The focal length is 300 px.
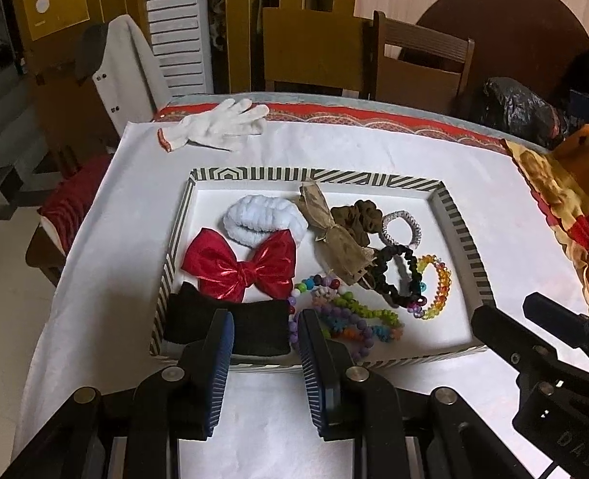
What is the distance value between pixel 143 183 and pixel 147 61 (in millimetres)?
630

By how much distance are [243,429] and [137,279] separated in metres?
0.184

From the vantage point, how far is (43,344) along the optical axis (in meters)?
0.218

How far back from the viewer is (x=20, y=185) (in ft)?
4.396

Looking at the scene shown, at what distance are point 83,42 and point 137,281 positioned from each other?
2.783 ft

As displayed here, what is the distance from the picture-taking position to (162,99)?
815 mm

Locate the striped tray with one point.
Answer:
[454,213]

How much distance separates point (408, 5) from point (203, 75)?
0.834 meters

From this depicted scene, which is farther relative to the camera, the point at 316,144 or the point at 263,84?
the point at 263,84

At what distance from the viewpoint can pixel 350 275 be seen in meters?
0.287

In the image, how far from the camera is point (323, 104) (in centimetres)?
53.5

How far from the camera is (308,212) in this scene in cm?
31.6

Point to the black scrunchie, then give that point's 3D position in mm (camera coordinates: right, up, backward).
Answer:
[392, 275], at (106, -38, -307)

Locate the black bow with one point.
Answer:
(189, 318)

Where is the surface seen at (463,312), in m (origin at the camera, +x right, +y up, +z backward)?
(0.189, -0.080, -0.284)

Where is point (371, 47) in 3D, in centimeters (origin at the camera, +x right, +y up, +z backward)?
(26.0, 61.1, -78.2)

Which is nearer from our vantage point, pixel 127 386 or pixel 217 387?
pixel 217 387

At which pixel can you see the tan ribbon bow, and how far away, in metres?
(330, 226), 0.304 metres

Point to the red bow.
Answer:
(240, 269)

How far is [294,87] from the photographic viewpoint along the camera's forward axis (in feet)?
3.094

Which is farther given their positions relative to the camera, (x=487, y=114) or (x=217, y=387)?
(x=487, y=114)

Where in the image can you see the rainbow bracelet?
[441, 284]

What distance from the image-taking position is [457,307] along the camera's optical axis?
11.32 inches
